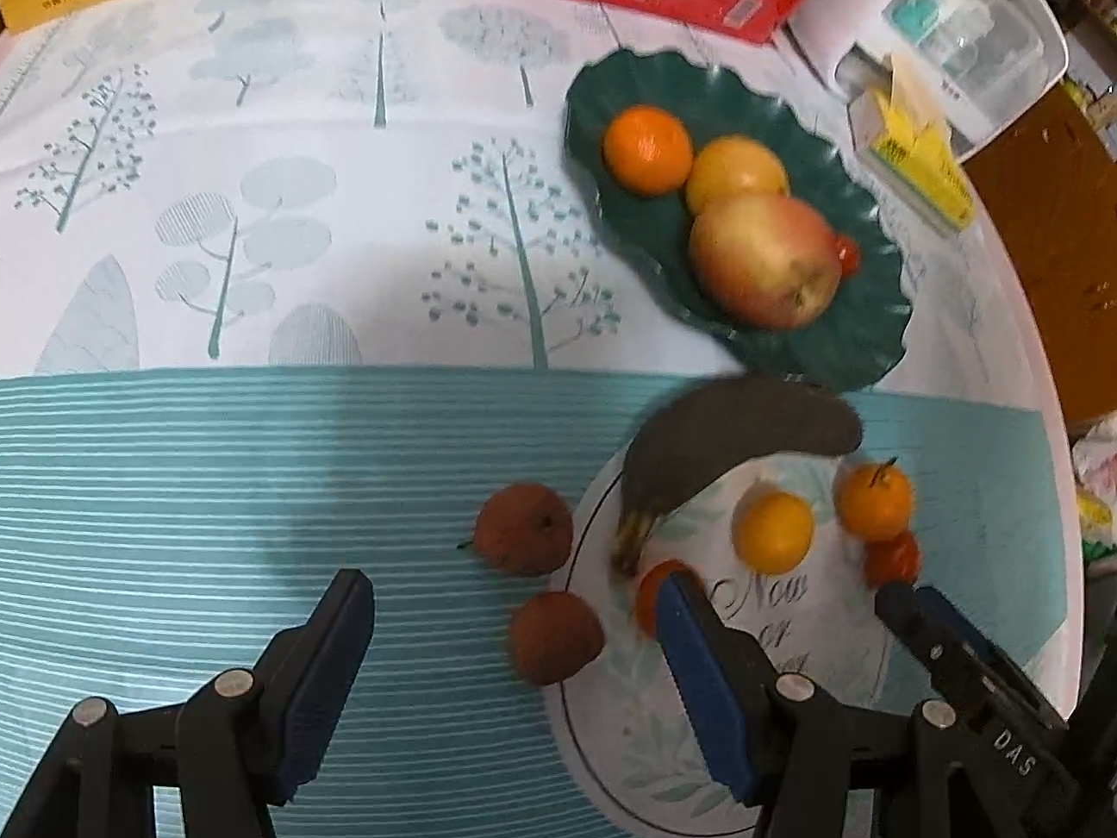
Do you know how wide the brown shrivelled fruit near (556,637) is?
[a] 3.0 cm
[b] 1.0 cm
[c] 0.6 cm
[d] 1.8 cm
a
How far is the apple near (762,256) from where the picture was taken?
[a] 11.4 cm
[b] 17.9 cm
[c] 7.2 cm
b
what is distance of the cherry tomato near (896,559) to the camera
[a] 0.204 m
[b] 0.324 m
a
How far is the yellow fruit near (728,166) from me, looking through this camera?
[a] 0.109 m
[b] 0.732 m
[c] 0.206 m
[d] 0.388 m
c
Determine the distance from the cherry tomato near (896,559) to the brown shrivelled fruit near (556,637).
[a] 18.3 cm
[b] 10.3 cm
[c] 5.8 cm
a
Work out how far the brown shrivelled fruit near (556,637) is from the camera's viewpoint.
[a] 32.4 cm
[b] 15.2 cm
b
